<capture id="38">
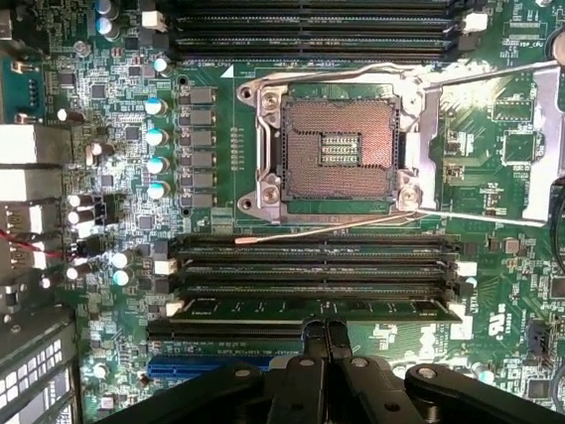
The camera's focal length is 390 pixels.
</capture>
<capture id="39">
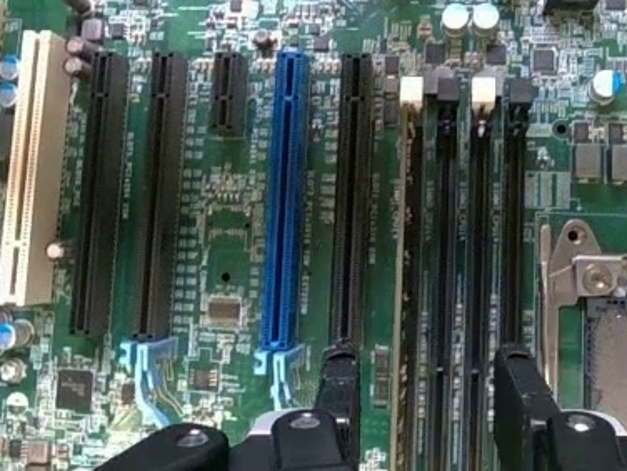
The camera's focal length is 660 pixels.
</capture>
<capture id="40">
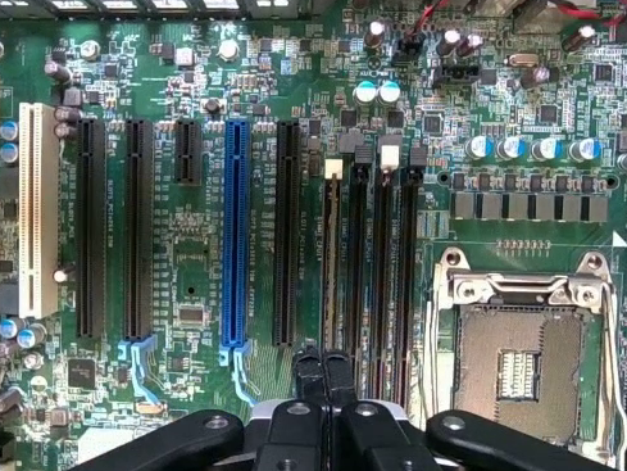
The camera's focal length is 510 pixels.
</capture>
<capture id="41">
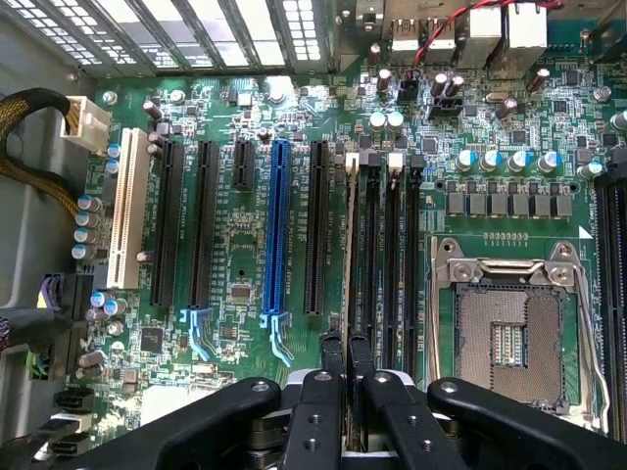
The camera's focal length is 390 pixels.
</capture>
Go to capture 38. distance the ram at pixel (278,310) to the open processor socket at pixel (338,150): 0.084 m
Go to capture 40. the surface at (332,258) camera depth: 0.205 m
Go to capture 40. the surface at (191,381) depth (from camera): 0.211 m
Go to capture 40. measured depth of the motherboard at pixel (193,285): 0.209 m
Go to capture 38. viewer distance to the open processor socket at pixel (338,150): 0.197 m
